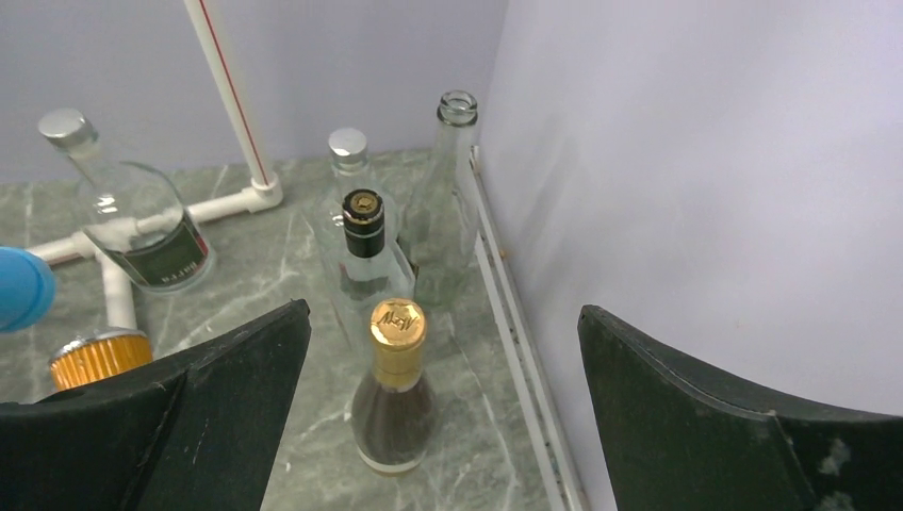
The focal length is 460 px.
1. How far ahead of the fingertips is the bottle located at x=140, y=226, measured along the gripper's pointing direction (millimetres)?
231 mm
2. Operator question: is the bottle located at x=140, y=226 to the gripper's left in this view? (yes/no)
yes
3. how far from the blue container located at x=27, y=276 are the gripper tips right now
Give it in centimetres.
14.2 cm
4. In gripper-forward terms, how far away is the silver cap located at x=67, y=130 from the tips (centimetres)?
23.1 cm
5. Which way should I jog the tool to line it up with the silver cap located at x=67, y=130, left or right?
left
